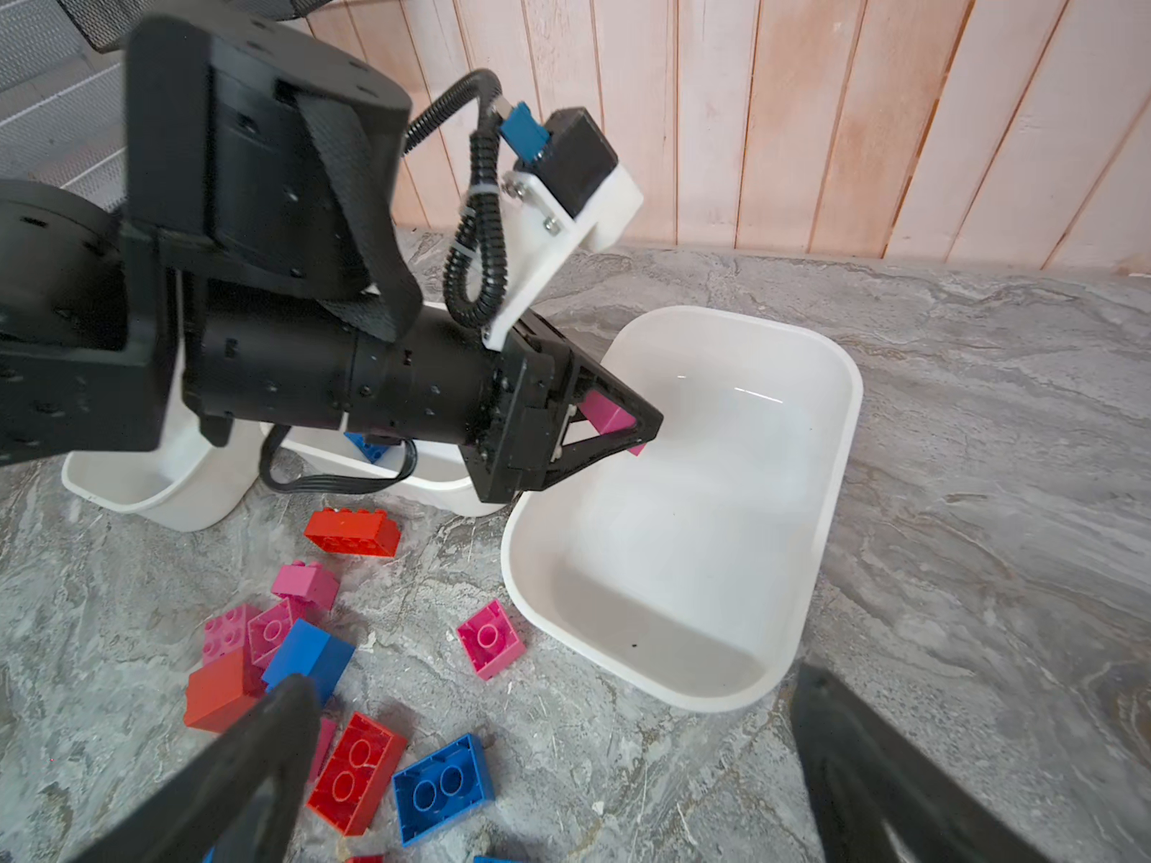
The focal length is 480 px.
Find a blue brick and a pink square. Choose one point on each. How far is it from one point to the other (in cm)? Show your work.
Blue brick: pixel (444, 786), depth ≈ 26.4 cm
Pink square: pixel (271, 627), depth ≈ 34.2 cm
Gap in the image plane ≈ 14.7 cm
Depth gap = 34.2 - 26.4 = 7.8 cm
Distance = sqrt(gap in the image plane^2 + depth gap^2) = sqrt(14.7^2 + 7.8^2) = 16.6 cm
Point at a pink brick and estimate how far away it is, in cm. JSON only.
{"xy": [304, 580], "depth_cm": 34.7}
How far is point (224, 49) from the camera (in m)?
0.117
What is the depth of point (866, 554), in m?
0.302
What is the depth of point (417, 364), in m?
0.189
